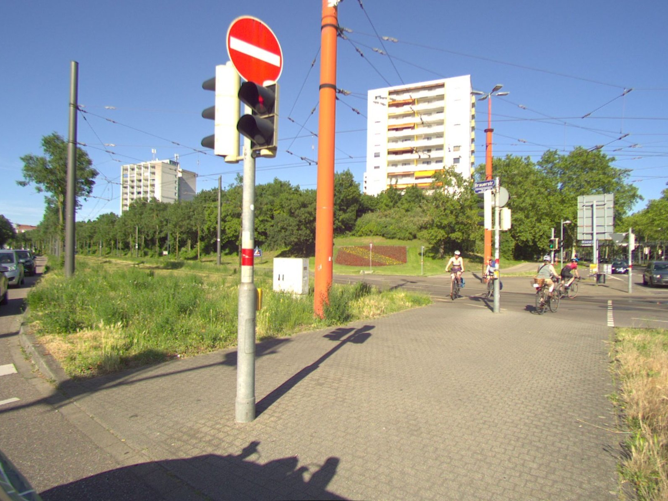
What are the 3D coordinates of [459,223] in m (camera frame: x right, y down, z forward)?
(15.31, -3.14, 51.25)

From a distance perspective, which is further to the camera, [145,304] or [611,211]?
[611,211]

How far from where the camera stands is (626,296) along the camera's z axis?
63.7 ft

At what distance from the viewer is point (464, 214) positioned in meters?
49.6

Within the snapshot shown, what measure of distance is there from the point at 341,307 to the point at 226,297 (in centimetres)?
441

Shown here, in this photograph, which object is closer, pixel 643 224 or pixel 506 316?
pixel 506 316

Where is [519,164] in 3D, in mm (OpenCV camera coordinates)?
(33819, -15262, 76884)

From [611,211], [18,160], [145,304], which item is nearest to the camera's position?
[145,304]

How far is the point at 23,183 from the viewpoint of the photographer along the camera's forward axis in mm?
26442

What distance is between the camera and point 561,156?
7247 centimetres

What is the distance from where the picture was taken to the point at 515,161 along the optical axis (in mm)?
74688

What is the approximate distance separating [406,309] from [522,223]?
6459 centimetres

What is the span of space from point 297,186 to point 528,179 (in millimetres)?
40735

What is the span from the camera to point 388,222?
59.4 m

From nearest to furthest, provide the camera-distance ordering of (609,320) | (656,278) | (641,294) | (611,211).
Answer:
(609,320) < (641,294) < (656,278) < (611,211)

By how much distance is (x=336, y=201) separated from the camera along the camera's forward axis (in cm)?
5936

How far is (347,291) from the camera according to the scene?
31.3 feet

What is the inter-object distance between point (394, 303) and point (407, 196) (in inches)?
2275

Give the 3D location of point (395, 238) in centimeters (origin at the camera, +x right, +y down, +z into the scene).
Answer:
(867, -165, 5883)

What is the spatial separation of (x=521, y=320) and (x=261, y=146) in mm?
8441

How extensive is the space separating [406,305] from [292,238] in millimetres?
39211

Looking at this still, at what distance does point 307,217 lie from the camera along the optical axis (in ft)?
170
